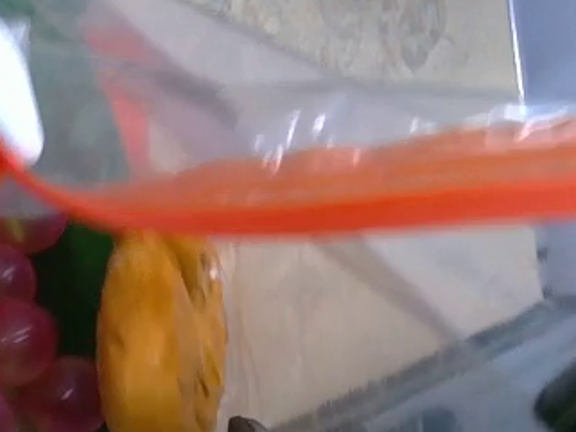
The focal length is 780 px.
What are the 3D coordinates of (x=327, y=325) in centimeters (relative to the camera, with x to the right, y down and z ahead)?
(1.9, 5.7, 41.1)

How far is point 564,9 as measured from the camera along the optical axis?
0.597m

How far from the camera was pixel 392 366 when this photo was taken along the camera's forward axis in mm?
448

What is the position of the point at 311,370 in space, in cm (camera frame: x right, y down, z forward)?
(1.1, 7.9, 40.0)

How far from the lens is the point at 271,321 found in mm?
382

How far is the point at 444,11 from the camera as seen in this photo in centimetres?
50.0

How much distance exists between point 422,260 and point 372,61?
11.6 centimetres

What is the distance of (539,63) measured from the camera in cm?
61.1

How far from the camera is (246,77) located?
377 millimetres

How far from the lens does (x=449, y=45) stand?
0.503m

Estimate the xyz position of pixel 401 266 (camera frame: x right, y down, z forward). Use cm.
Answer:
(6.0, 2.9, 45.8)

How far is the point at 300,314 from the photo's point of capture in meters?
0.396

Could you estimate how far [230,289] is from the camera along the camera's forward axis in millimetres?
364
